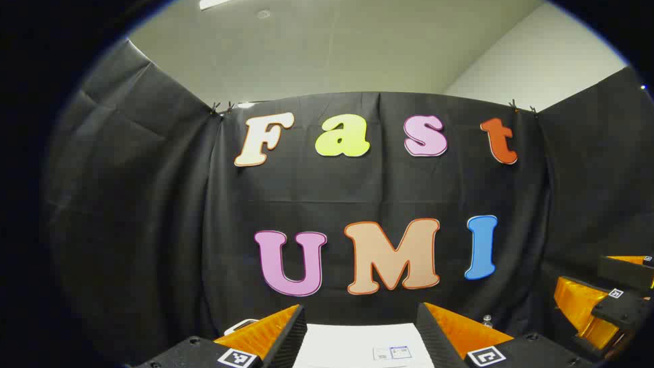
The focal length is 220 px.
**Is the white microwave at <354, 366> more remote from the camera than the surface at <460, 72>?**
No.

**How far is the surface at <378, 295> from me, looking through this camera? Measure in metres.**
Roughly 0.645 metres.

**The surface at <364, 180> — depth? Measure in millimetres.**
The surface at <364, 180> sits about 800 millimetres away.

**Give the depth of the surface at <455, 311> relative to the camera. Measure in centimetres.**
Around 57.0 centimetres.

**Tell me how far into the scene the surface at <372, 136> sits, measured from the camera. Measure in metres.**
It's roughly 0.862 metres from the lens.

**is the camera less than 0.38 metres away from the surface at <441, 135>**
No.

